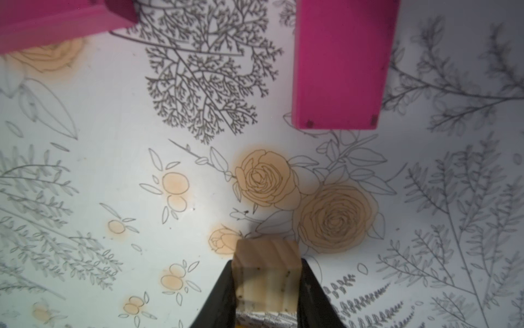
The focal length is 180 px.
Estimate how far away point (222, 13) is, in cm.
6.7
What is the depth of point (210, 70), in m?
0.073
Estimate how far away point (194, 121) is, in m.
0.079
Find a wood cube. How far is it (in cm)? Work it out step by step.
Pixel: (266, 264)
Endpoints: (233, 275), (300, 276)
Size in the image = √((300 - 233)² + (276 - 275)²) = 67 px
Physical size ≈ 2.8 cm
Depth = focal length · physical size / size in the image = 180 · 2.8 / 67 = 7.5 cm
